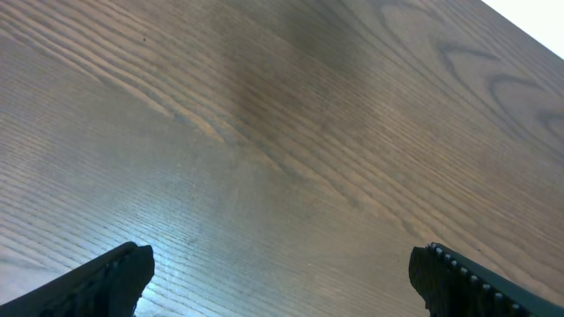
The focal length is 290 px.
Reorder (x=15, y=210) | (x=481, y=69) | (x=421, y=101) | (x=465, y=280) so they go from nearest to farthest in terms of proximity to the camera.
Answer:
(x=465, y=280) < (x=15, y=210) < (x=421, y=101) < (x=481, y=69)

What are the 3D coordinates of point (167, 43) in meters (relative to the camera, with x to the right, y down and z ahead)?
(-0.126, -0.125, 0.308)

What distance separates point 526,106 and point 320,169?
34.2 centimetres

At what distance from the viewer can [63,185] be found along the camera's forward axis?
27.8cm

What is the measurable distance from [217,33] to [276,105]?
103 mm

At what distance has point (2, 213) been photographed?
10.44 inches

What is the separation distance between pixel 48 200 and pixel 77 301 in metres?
0.274

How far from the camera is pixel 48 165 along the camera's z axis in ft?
0.904

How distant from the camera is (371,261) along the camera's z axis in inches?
13.77

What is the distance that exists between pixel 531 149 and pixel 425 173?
0.191 meters

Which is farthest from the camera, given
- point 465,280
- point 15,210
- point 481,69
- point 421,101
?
point 481,69

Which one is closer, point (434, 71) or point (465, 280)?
point (465, 280)

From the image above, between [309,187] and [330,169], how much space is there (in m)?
0.033

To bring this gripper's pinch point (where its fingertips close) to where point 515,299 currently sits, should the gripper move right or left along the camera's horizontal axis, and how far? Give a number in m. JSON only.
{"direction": "right", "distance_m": 0.051}

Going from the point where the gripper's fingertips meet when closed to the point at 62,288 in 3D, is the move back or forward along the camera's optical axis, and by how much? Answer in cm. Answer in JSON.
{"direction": "back", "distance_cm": 3.1}

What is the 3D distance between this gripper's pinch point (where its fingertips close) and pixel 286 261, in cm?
24.5

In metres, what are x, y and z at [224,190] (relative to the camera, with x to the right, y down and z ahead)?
(-0.065, 0.035, 0.314)

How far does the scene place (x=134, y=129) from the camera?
29.5 cm

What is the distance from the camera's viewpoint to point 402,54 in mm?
376

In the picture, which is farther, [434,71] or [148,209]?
[434,71]

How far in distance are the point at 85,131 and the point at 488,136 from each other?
50.3cm

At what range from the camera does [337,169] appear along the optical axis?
1.135 ft

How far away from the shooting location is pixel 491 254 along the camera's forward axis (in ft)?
1.288

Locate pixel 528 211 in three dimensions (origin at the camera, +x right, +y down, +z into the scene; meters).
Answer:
(0.355, 0.077, 0.412)

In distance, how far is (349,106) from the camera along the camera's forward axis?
35.4 cm

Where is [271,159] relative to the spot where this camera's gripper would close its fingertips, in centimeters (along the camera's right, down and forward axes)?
(-1.3, -3.3, 23.3)
